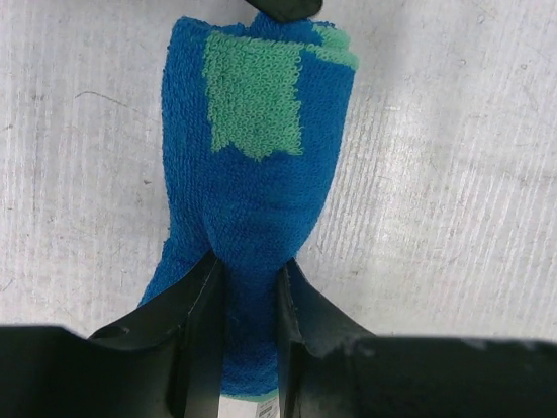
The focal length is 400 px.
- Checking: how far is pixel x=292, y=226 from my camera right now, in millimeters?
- 122 millimeters
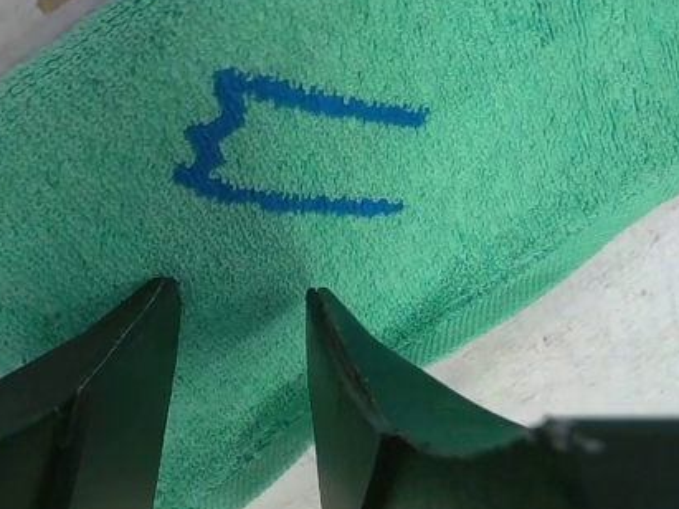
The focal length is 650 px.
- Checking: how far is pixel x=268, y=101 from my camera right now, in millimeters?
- 135 millimeters
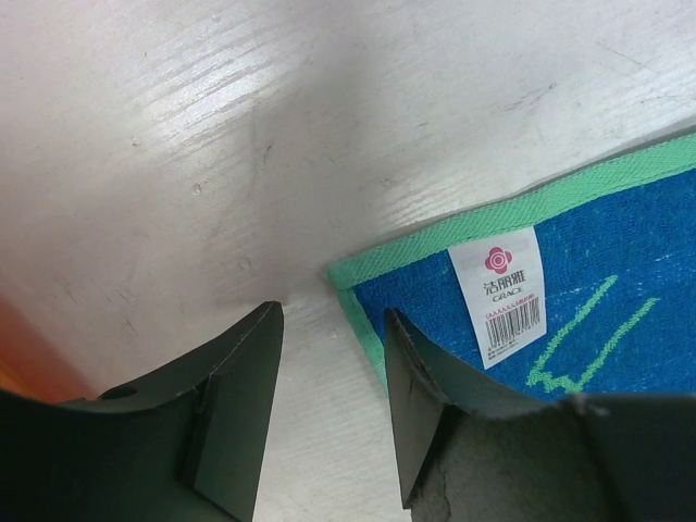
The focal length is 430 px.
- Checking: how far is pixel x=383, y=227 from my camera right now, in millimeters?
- 148 millimeters
